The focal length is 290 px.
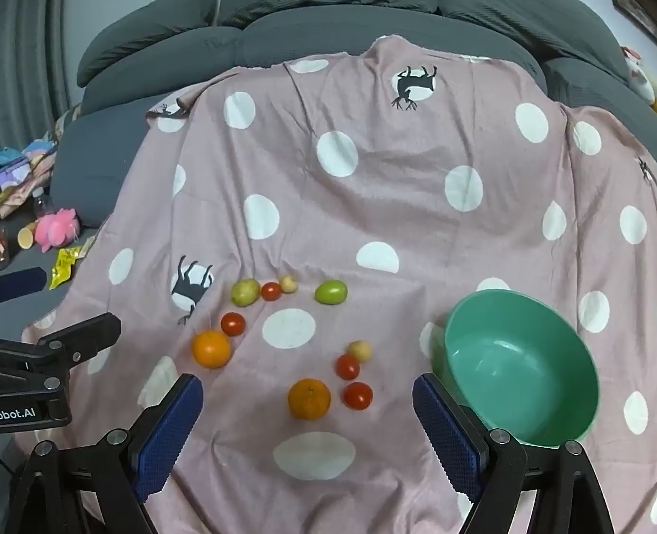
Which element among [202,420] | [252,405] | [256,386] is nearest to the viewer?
[202,420]

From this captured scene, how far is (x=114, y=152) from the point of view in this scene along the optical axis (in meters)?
0.497

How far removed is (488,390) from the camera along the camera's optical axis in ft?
0.925

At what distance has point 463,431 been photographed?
0.226 feet

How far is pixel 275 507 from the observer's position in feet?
0.568

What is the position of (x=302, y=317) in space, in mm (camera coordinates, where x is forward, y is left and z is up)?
(381, 34, -67)

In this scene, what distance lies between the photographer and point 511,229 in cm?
42.3

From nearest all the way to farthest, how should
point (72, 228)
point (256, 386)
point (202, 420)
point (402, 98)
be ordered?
point (202, 420), point (256, 386), point (402, 98), point (72, 228)

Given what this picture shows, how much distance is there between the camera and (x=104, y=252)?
16.81 inches

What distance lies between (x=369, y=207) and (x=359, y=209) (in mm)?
16

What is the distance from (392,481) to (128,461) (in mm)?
198

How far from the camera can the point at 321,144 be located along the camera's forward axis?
41.4cm

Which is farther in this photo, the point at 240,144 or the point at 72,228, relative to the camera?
the point at 72,228

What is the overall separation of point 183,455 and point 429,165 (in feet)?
1.539

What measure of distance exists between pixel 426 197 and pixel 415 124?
114 millimetres

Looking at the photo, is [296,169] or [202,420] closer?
[202,420]

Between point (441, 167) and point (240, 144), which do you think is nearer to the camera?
point (441, 167)

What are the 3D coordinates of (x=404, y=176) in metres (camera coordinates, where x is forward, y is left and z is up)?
(0.413, -0.115, 0.136)

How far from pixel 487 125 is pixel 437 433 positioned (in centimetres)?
44.3

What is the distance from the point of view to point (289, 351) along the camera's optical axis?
333mm

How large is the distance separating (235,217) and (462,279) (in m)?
0.375

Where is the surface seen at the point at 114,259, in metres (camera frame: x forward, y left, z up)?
(0.424, 0.384, 0.022)

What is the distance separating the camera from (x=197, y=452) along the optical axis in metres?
0.194
